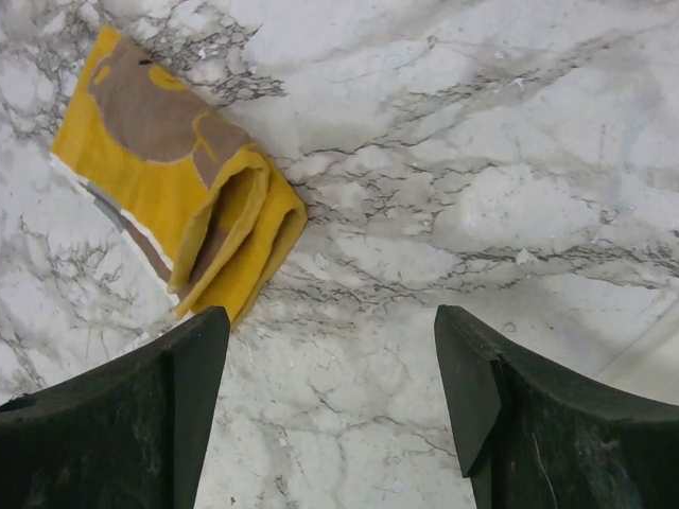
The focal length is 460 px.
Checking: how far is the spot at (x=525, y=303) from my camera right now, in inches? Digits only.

9.1

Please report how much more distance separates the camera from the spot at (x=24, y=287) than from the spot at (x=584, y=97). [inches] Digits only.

9.8

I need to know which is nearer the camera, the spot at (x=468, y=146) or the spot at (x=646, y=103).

spot at (x=646, y=103)

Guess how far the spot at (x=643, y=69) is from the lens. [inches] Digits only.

8.2

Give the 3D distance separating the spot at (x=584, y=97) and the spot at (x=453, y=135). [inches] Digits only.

2.6

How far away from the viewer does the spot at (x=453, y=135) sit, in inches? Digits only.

10.0

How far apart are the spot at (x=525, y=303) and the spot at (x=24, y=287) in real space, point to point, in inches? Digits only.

18.8

